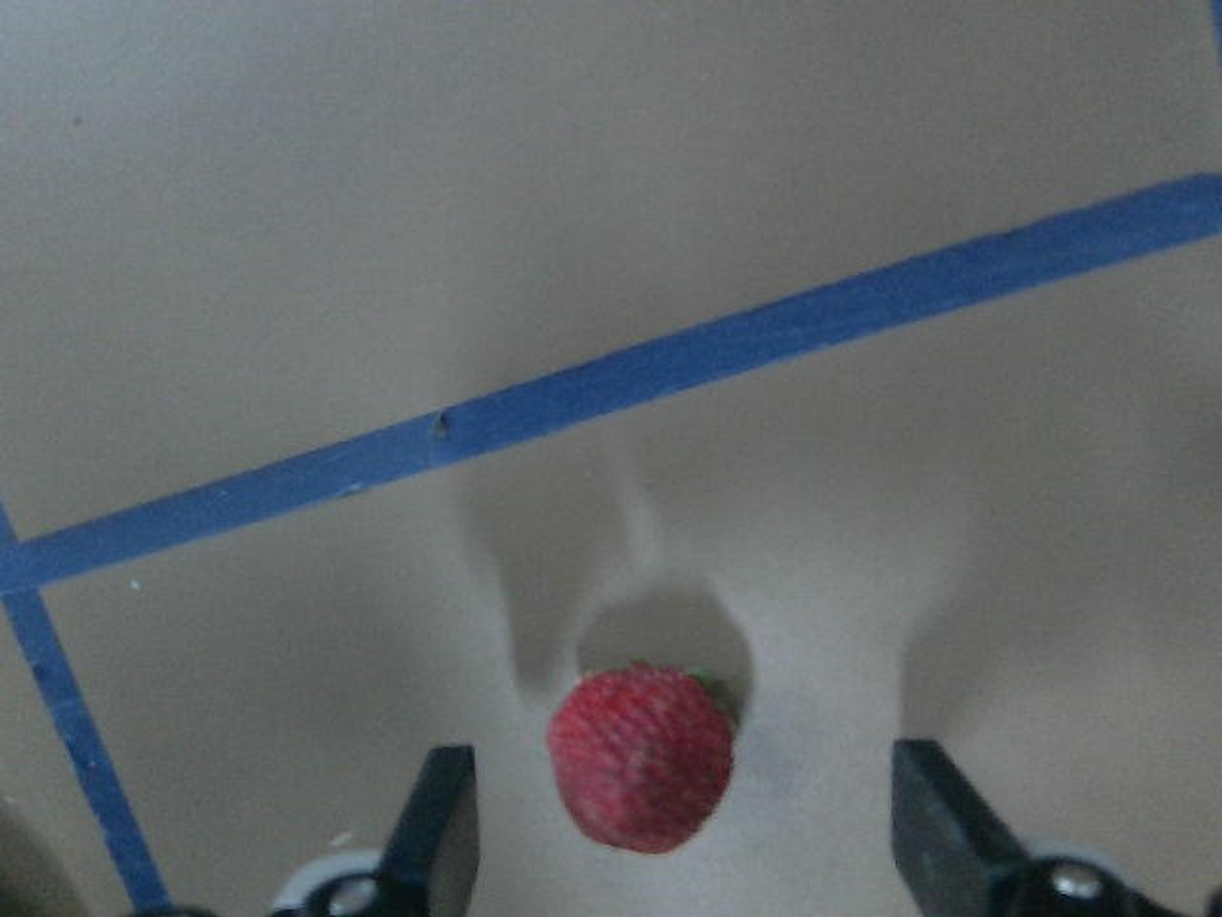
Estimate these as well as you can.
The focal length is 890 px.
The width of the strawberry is 0.032 m.
